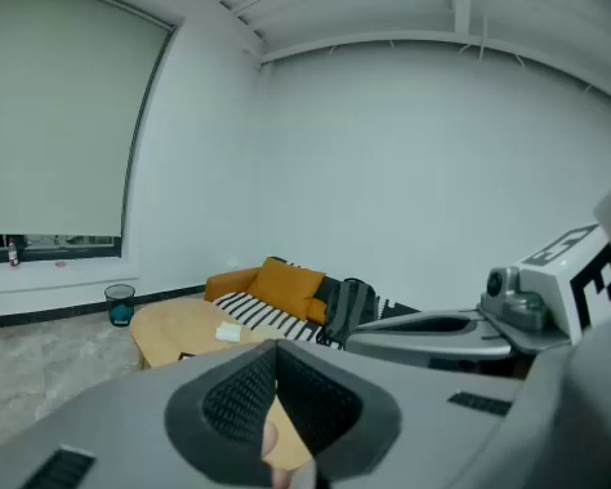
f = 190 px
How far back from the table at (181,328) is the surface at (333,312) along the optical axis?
Just about 1.7 ft.
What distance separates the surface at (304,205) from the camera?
Depth: 5.4 ft.
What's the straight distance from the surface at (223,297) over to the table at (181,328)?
Approximately 1.7 ft.
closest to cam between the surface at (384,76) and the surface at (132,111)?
That's the surface at (132,111).
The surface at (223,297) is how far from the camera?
The depth is 4.2 ft.
